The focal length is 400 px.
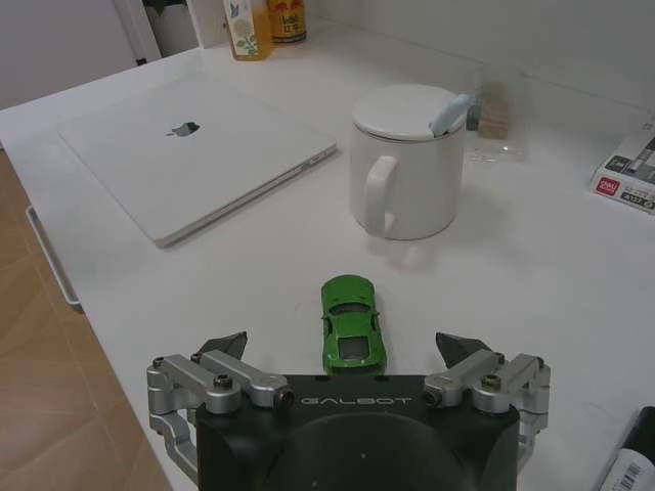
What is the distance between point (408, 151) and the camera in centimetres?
27.1

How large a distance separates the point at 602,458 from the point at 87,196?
463 mm

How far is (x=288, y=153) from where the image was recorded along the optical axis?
1.356 feet

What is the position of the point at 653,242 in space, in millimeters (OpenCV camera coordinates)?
(256, -5, 306)

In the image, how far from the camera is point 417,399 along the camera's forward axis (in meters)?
0.126

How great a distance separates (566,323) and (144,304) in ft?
0.978

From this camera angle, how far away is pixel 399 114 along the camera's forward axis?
28.3cm

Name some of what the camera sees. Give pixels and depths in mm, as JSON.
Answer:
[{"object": "tiny glossy green toy car", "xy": [350, 322], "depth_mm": 248}, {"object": "closed silver laptop", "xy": [195, 150], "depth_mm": 432}, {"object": "white lidded mug", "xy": [408, 160], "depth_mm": 275}]

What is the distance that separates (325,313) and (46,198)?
335mm

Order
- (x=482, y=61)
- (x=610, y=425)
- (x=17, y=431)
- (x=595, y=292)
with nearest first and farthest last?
(x=610, y=425)
(x=595, y=292)
(x=482, y=61)
(x=17, y=431)

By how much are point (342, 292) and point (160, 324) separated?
0.133m

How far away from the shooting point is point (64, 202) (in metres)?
0.401

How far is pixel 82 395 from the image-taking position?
3.482 feet

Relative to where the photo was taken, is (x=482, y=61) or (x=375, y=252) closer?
(x=375, y=252)

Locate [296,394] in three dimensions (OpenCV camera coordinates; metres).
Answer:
(-0.008, 0.047, 0.129)

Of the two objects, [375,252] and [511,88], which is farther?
[511,88]

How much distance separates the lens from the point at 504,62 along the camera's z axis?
0.537m

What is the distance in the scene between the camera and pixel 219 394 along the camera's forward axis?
11.7 centimetres
